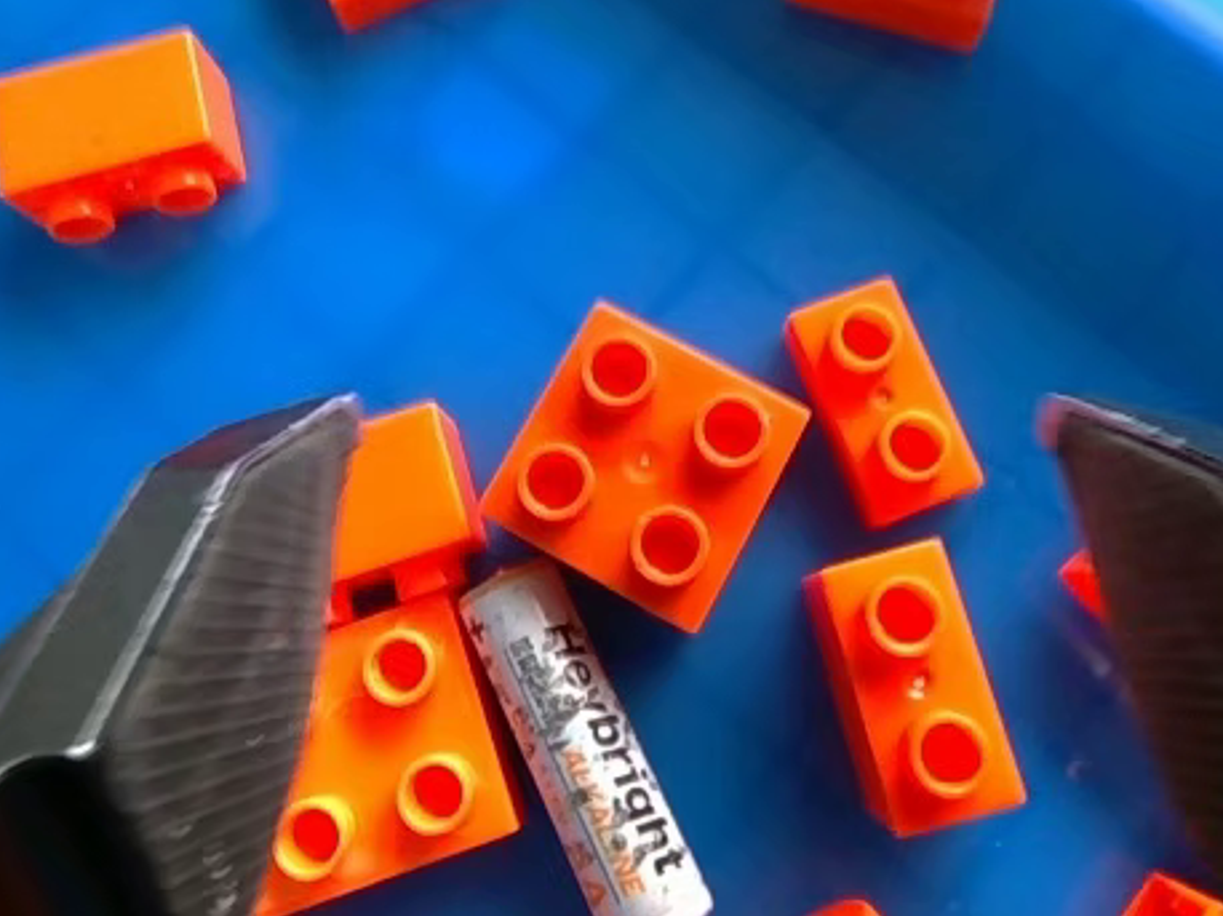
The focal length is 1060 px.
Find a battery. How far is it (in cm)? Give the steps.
Pixel: (588, 794)
Edges: (535, 782), (638, 736)
Size in the image = √((638 - 535)² + (782 - 736)²) = 113 px
Real size ≈ 1.3 cm
Depth = focal length · real size / size in the image = 1060 · 1.3 / 113 = 12.2 cm
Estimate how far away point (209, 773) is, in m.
0.067
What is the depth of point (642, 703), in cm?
13.9
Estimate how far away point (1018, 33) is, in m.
0.162
